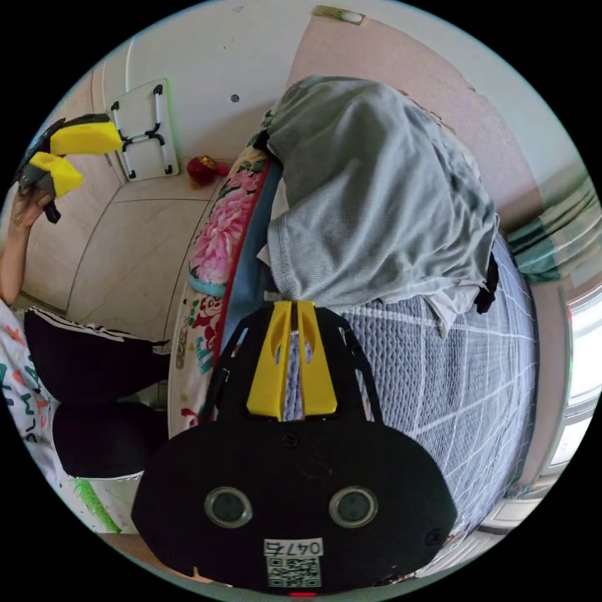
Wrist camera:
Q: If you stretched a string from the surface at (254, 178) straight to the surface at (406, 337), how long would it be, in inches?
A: 14 in
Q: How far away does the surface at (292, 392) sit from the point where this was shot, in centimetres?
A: 17 cm
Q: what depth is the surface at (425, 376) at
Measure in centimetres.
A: 23 cm
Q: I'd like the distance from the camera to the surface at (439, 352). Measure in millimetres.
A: 248 mm
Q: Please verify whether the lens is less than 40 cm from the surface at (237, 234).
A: yes
